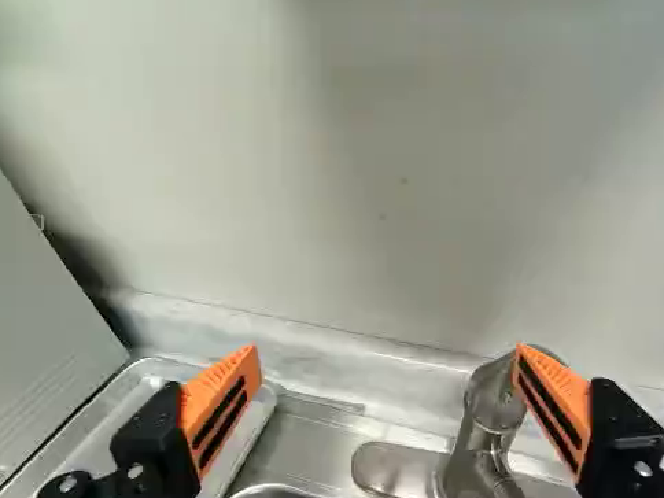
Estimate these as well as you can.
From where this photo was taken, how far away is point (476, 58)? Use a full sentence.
From the viewpoint of this photo, point (476, 58) is 21.9 cm away.
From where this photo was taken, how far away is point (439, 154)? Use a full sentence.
From the viewpoint of this photo, point (439, 154) is 26.0 cm away.
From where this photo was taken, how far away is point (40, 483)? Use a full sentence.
From the viewpoint of this photo, point (40, 483) is 39.7 cm away.
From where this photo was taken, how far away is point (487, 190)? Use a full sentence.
From the viewpoint of this photo, point (487, 190) is 25.8 cm away.
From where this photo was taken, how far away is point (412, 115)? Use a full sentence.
From the viewpoint of this photo, point (412, 115) is 25.4 cm away.
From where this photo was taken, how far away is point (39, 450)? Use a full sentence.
From the viewpoint of this photo, point (39, 450) is 41.2 cm away.
